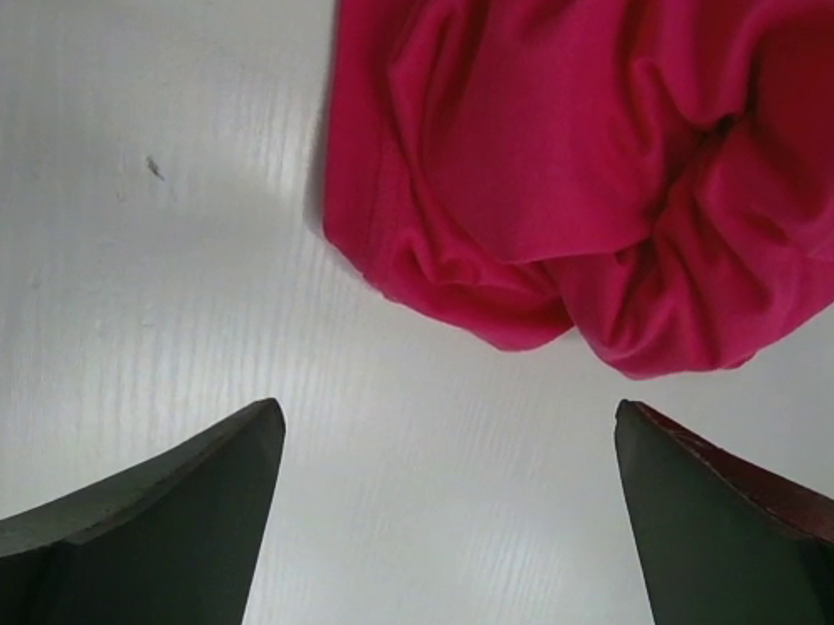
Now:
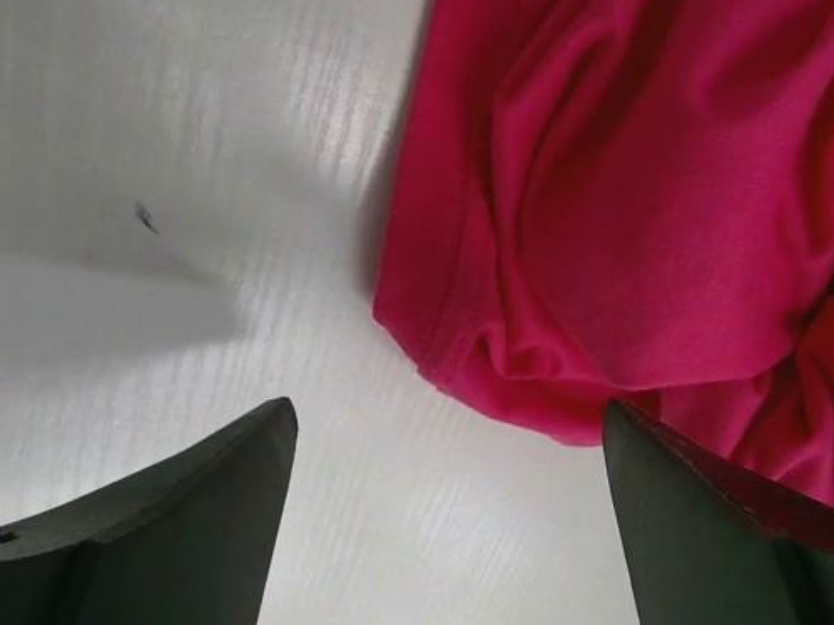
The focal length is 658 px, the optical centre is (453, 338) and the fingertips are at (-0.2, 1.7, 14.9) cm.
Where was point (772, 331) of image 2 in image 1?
[627, 217]
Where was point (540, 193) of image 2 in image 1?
[431, 128]
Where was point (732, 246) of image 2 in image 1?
[561, 140]
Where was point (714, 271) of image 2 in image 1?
[550, 161]
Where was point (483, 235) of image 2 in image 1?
[396, 165]
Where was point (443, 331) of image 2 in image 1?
[373, 237]
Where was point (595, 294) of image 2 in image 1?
[477, 194]
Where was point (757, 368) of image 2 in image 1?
[618, 245]
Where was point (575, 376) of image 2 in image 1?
[493, 283]
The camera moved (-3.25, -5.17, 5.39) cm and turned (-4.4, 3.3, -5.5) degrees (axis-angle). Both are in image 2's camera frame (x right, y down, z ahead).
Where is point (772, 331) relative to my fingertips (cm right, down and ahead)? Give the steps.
Match in image 1: (627, 217)
Lens distortion: small
Corrected for the turn = (627, 217) rotated by (4.4, -3.3, 5.5) degrees = (603, 182)
Disparity in x = 603 - 772 = -169 px
Pixels from centre = 603 - 453 = 150 px
Depth = (focal length * move right - pixels from centre * move ahead) / disparity = (658 * (-3.25) - 150 * 5.39) / (-169) = (-2138.5 - 808.5) / (-169) = -2947 / (-169) = 17.4 cm
Right of the camera = (x - centre x) * depth / focal length = (772 - 453) * 17.4 / 658 = 8.4 cm
Down from the camera = (y - centre y) * depth / focal length = (331 - 338) * 17.4 / 658 = -0.2 cm
From the fingertips = (right, down, depth) - fingertips = (8.4, -0.2, 17.4) - (-0.2, 1.7, 14.9) = (8.6, -1.9, 2.5) cm
If I closed now, would that point be between the fingertips? no
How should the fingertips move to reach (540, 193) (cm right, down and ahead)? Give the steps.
Match in image 1: (431, 128)
Lens distortion: small
Corrected for the turn = (431, 128) rotated by (4.4, -3.3, 5.5) degrees = (415, 67)
Disparity in y = 67 - 193 = -126 px
Pixels from centre = 67 - 338 = -271 px
Depth = (focal length * move down - pixels from centre * move ahead) / disparity = (658 * (-5.17) - (-271) * 5.39) / (-126) = (-3401.86 - (-1460.69)) / (-126) = -1941.17 / (-126) = 15.4 cm
Right of the camera = (x - centre x) * depth / focal length = (540 - 453) * 15.4 / 658 = 2.0 cm
Down from the camera = (y - centre y) * depth / focal length = (193 - 338) * 15.4 / 658 = -3.4 cm
From the fingertips = (right, down, depth) - fingertips = (2.0, -3.4, 15.4) - (-0.2, 1.7, 14.9) = (2.2, -5.1, 0.5) cm
If I closed now, would that point be between the fingertips? no
